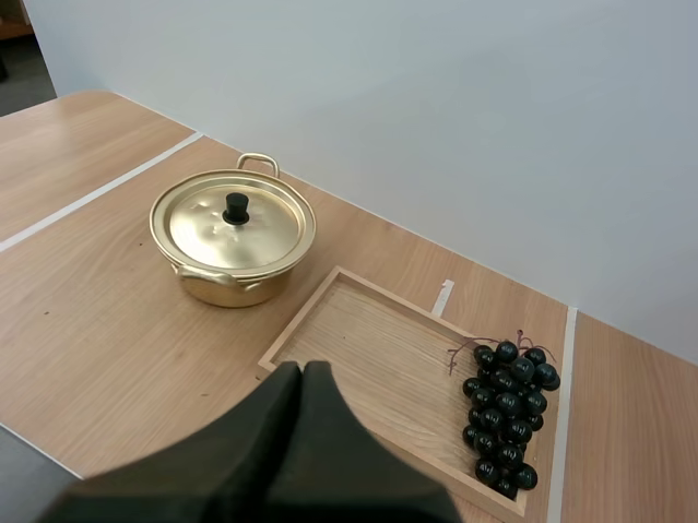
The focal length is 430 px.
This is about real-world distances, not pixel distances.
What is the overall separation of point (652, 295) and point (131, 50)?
0.799 metres

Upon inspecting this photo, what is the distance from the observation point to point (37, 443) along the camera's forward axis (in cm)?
33.2

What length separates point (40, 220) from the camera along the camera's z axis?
0.493m

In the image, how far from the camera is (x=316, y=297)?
46.1 cm

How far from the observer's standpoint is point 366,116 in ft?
1.754

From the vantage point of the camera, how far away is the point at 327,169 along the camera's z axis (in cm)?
61.2

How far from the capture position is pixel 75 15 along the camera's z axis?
0.650 meters

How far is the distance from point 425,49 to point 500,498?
443 millimetres

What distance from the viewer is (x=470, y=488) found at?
0.350 metres

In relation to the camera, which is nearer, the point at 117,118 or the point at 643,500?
the point at 643,500

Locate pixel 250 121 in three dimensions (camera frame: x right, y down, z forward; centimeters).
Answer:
(-14.4, -20.5, 62.2)

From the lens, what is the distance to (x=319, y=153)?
1.972 feet

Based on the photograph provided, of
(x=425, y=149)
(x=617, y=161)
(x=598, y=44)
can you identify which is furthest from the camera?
(x=425, y=149)

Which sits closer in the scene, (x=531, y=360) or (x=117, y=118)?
(x=531, y=360)

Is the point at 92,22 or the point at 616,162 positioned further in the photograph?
the point at 92,22

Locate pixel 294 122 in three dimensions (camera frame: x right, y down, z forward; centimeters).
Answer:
(-7.6, -19.3, 58.9)

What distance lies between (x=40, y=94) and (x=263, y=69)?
1906 millimetres

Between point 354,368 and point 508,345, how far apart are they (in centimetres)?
15.6

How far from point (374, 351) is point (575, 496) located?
22.9 cm

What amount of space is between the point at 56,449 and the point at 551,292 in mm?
565

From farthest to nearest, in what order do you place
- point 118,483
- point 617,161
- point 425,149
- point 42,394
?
point 425,149
point 617,161
point 42,394
point 118,483

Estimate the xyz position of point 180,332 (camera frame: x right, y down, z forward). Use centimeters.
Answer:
(-16.9, 7.1, 42.5)

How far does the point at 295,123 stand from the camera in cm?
59.0
